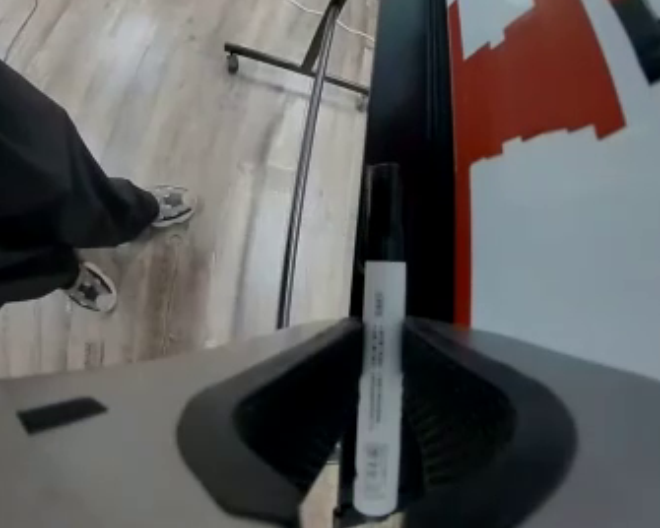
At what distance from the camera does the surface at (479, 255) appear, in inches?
4.6 inches.
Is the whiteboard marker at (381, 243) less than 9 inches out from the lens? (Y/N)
Y.
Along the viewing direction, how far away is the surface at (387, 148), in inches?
5.2 inches.
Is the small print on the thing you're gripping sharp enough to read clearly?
No, it's too blurry
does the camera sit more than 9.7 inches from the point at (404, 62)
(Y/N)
N.
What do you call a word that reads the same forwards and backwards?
It's called a palindrome, such as 'level'.
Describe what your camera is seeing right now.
A gripper holds a white pen-like object with a black end, beside a white surface with a red jagged-edged area, while someone in dark trousers and sneakers stands on a wood-look floor.
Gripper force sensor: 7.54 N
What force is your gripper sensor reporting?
7.54 N
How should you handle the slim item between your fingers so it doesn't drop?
Keep a steady, moderate grip around its middle and avoid sudden movements.
